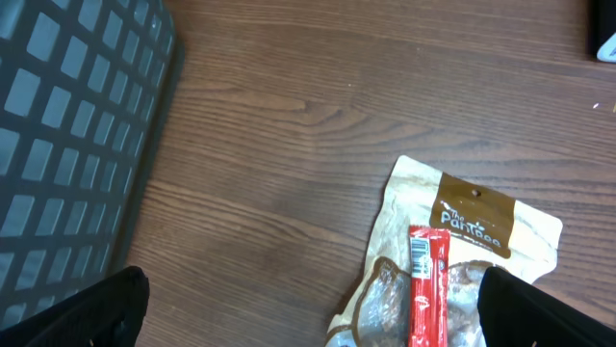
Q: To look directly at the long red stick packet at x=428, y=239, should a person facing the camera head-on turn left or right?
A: Left
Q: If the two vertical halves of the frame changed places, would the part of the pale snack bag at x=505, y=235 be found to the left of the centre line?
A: Yes
